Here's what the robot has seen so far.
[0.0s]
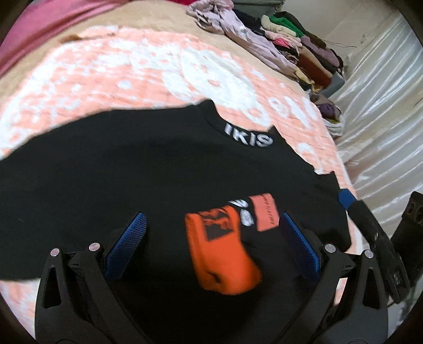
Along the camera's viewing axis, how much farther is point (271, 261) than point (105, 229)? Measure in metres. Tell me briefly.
Approximately 0.054 m.

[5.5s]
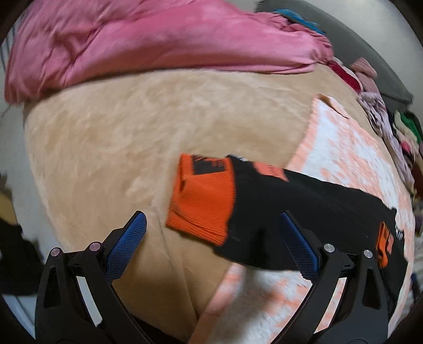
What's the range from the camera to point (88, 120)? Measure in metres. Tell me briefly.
Estimated at 0.175 m.

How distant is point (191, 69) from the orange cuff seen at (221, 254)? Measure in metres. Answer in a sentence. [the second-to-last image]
My estimate is 0.317 m.

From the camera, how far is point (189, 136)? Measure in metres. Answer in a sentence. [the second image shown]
I'd estimate 0.197 m.

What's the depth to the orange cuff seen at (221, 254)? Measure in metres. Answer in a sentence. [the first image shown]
It's about 0.131 m away.

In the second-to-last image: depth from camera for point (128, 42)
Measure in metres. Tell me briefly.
Close to 0.248 m.

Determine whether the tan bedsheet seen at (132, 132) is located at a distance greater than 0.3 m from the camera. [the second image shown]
Nope.

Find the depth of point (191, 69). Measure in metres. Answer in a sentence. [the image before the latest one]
That's 0.282 m.

